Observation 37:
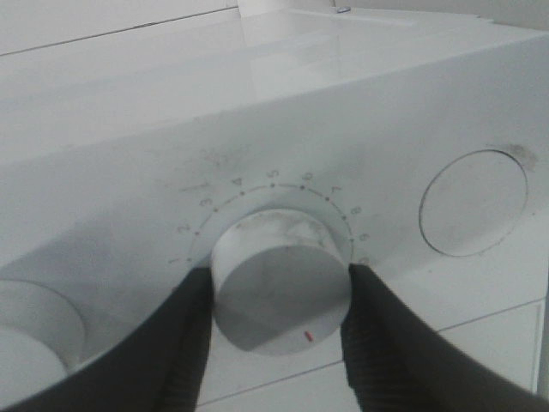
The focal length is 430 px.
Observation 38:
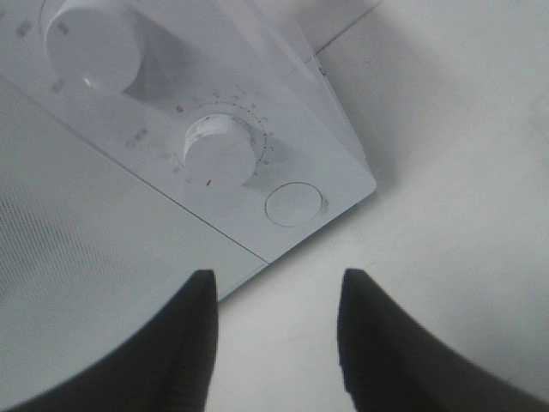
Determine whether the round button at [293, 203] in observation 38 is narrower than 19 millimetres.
no
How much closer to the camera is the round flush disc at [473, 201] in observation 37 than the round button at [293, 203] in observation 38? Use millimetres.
131
